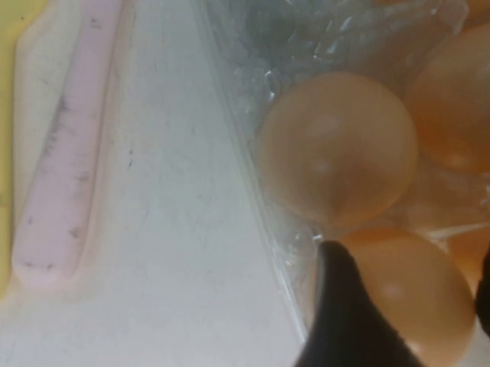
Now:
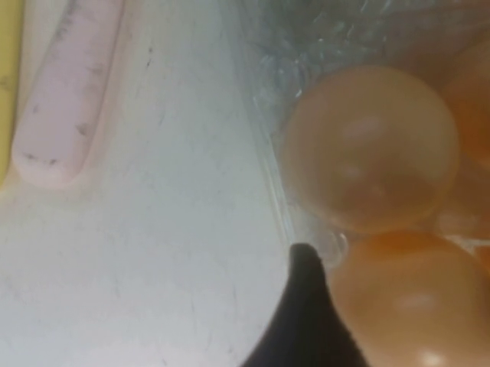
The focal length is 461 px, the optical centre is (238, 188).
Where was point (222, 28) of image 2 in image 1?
[193, 124]
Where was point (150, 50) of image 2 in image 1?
[130, 151]
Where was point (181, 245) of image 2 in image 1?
[177, 328]
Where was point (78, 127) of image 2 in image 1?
[71, 231]
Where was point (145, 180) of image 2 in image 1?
[137, 270]
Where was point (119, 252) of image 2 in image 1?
[120, 342]
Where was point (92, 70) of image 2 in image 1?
[79, 179]
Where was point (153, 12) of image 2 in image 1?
[129, 119]
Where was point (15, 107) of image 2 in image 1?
[12, 219]
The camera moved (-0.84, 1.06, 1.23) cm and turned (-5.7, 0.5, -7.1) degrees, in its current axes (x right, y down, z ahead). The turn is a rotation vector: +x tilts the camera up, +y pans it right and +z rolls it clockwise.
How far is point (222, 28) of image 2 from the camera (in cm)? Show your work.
Match in image 1: (193, 124)
Lens distortion: small
Without the rotation = (193, 124) rotated by (5.7, -0.5, 7.1) degrees = (199, 71)
Parallax in y = 71 - 28 = 43 px
Pixels from centre = 71 - 188 = -117 px
Depth = (focal length × move down - pixels from centre × move ahead) / parallax = (461 × 1.06 - (-117) × 1.23) / 43 = (488.66 - (-143.91)) / 43 = 632.57 / 43 = 14.7 cm
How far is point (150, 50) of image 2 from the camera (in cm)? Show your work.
Match in image 1: (130, 151)
Lens distortion: small
Without the rotation = (130, 151) rotated by (5.7, -0.5, 7.1) degrees = (133, 91)
Parallax in y = 91 - 50 = 41 px
Pixels from centre = 91 - 188 = -97 px
Depth = (focal length × move down - pixels from centre × move ahead) / parallax = (461 × 1.06 - (-97) × 1.23) / 41 = (488.66 - (-119.31)) / 41 = 607.97 / 41 = 14.8 cm
